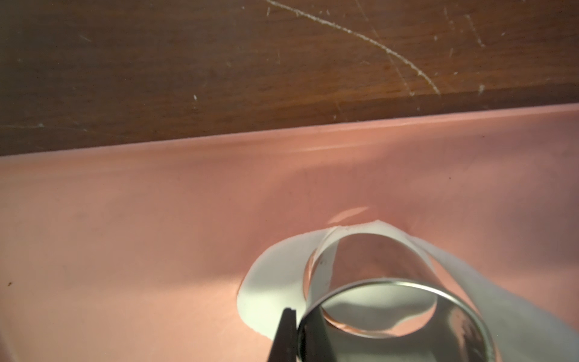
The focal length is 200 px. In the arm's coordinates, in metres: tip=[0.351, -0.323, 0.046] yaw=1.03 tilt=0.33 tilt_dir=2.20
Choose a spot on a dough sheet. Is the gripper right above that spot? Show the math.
Dough sheet: at (276, 282)
Where the gripper would land: (285, 283)
Error right in the image ≈ -0.005 m
Error up in the image ≈ 0.001 m
Image right, in the arm's axes = (cos(yaw), sin(yaw)) = (cos(1.03), sin(1.03)) = (0.515, 0.857)
Image up, in the arm's axes = (-sin(yaw), cos(yaw)) = (-0.857, 0.515)
Move = error right * image right + error up * image up = -0.005 * (0.515, 0.857) + 0.001 * (-0.857, 0.515) = (-0.003, -0.004) m
Target = tip + move = (0.351, -0.323) + (-0.003, -0.004) = (0.348, -0.327) m
Length of the move = sqrt((-0.003)^2 + (-0.004)^2) = 0.005 m
Lined up (within 0.02 m)? 0.005 < 0.02, so yes
